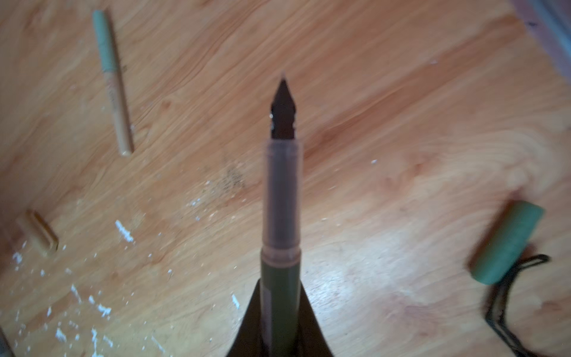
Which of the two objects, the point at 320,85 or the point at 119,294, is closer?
the point at 320,85

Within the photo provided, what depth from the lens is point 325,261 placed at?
0.557 ft

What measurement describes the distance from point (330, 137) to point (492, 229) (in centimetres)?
13.0

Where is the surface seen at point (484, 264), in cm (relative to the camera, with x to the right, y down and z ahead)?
(14.6, 6.0, 14.2)

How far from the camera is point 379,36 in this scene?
0.15 meters

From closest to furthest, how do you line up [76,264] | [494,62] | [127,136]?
[494,62]
[127,136]
[76,264]

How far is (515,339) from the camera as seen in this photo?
0.463 ft

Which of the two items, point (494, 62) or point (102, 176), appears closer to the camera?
point (494, 62)

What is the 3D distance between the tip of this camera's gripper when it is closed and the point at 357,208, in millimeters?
95

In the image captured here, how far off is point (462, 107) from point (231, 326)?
25.8 cm

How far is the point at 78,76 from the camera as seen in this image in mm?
223

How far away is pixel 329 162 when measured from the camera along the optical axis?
0.546ft

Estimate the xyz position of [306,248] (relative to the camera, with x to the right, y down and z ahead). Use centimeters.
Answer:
(2.4, 6.0, 17.3)

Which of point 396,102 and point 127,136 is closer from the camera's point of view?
point 396,102

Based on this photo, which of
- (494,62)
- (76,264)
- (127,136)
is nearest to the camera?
(494,62)

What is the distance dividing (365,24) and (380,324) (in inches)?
8.81

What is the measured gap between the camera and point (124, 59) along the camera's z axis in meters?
0.21

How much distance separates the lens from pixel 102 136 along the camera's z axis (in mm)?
218

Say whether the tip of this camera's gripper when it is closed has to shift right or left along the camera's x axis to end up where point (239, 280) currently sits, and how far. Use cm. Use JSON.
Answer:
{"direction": "left", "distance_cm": 3.8}

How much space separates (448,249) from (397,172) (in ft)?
0.21

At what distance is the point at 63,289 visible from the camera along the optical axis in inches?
9.39

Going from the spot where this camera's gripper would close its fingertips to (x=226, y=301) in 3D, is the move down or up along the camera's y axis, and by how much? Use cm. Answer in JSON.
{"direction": "down", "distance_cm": 6.3}

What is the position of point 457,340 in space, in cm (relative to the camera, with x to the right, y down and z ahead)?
(13.4, 11.6, 15.0)

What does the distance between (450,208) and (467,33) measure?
0.12 m

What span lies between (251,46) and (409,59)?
12.9 centimetres

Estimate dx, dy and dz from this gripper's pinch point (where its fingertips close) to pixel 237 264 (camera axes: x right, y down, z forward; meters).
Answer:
(-0.040, 0.028, 0.093)

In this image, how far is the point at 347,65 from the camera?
16.1 centimetres
